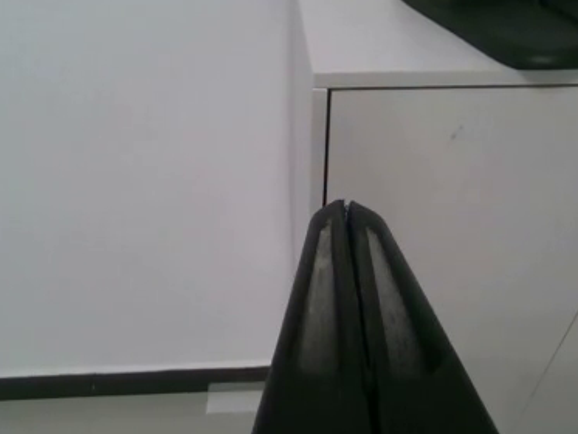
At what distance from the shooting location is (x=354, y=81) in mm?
284

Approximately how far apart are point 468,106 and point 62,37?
1.370ft

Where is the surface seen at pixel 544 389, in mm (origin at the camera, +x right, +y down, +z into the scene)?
(261, 176, 495)

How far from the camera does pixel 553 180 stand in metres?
0.34

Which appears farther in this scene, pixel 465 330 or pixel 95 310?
pixel 95 310

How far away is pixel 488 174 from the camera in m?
0.33

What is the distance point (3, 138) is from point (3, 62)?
89mm

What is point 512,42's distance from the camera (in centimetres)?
28.2

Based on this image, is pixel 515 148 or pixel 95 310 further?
pixel 95 310

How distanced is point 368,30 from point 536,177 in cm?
15.0

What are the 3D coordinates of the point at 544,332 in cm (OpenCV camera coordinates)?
(22.9, 10.3, 43.7)

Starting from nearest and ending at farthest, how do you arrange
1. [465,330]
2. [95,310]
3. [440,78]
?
[440,78]
[465,330]
[95,310]

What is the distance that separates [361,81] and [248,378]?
673 millimetres

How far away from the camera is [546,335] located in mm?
440

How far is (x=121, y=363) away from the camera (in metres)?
0.81

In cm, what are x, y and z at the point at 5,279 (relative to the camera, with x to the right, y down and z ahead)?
(-38.9, 8.6, 69.4)

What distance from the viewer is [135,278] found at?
2.304 feet

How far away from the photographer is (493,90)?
0.30 m

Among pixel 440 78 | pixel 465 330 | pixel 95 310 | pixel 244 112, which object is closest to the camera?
pixel 440 78

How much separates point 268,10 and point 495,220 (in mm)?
307

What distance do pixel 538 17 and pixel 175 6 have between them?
0.34 meters

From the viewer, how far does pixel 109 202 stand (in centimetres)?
63.0

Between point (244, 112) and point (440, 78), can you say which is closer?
point (440, 78)
